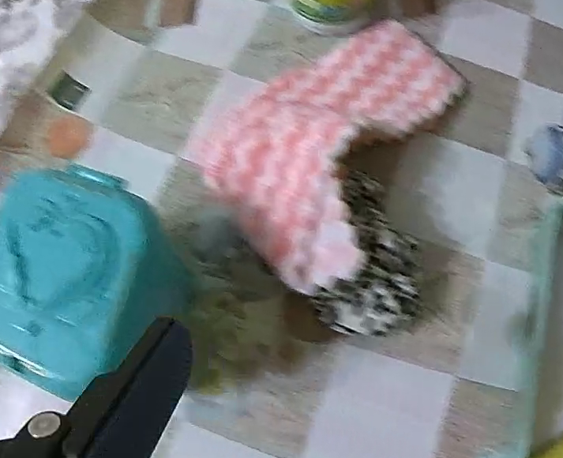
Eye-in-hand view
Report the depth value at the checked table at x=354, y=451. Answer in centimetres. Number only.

22.0

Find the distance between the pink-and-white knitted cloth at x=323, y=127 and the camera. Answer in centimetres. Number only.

22.5

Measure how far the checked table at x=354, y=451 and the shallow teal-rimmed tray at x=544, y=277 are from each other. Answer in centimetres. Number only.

12.7

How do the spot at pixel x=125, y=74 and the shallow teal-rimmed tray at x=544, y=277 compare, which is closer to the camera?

shallow teal-rimmed tray at x=544, y=277

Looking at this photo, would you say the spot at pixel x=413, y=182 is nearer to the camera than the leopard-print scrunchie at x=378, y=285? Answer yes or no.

No

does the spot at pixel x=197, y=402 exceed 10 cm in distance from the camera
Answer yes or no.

Yes

